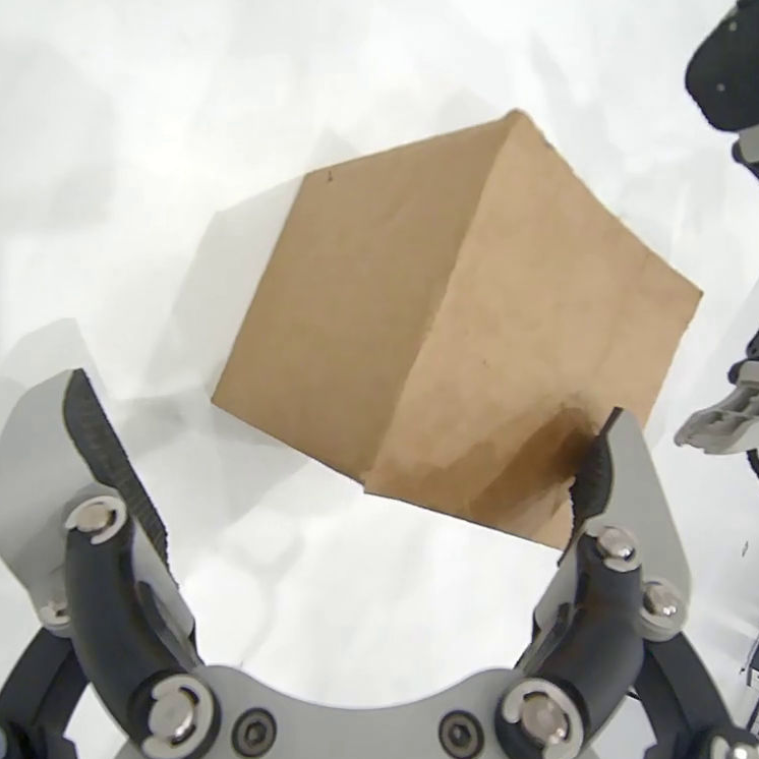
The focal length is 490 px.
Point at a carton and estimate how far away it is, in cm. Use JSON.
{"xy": [456, 324], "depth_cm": 9.4}
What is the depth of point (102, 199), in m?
0.122
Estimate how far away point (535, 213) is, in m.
0.098
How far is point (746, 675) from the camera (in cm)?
517.9
